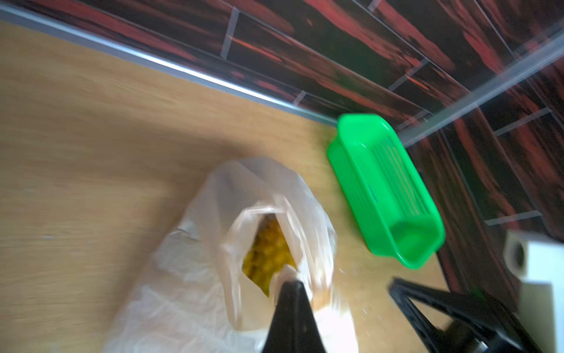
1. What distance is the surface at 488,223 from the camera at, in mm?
582 mm
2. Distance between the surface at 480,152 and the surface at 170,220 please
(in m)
0.846 m
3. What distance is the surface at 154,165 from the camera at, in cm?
33.1 cm
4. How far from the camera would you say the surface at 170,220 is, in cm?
31.3 cm
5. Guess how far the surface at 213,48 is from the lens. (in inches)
16.0 in
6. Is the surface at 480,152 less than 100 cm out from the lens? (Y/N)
Y
